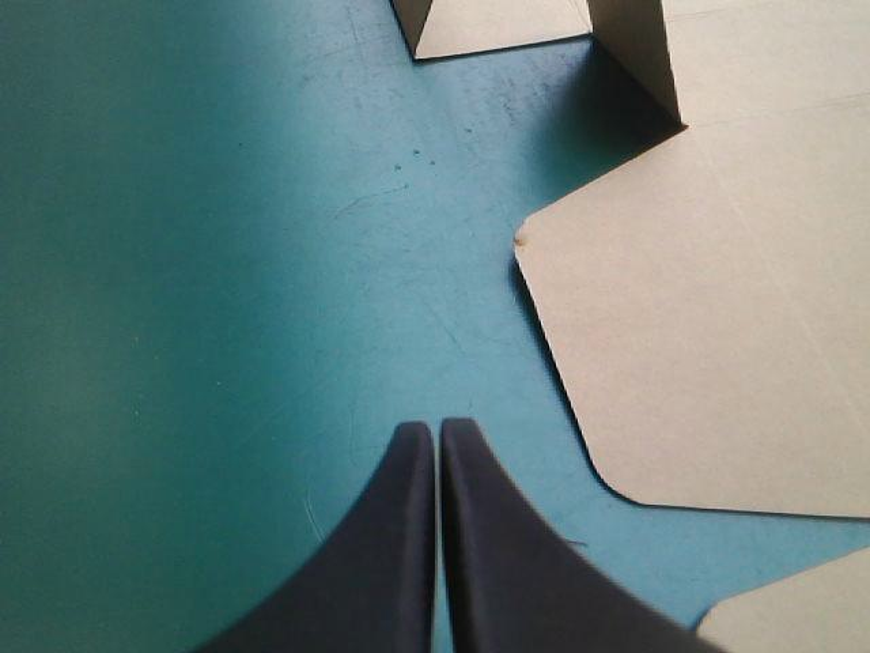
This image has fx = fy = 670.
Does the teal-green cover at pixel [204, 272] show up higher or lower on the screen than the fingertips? Higher.
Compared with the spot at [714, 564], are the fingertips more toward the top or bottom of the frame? Top.
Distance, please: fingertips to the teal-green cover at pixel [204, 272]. 20.0 cm.
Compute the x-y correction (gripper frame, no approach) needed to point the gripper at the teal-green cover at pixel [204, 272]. Left 9.7 cm / down 2.3 cm.
